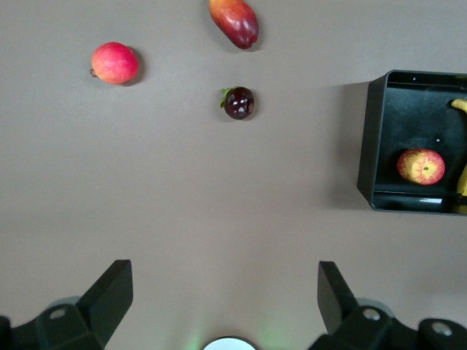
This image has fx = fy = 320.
[request] Pushing the apple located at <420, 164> rightward: does that bring it nearer the image centre? Answer in JSON.
[reply] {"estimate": "no"}
[request] Suppose you stand behind the camera facing the same way. Which shoulder, right or left, is the apple farther from? Answer in JSON.
[reply] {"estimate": "left"}
[request] Should a centred tool travel towards or away from the right side of the frame to grab the box located at <409, 111>? Answer in JSON.
[reply] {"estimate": "towards"}
[request] In standard image coordinates, is the x value of the box located at <409, 111> less than half the image width? Answer in JSON.
[reply] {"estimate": "no"}
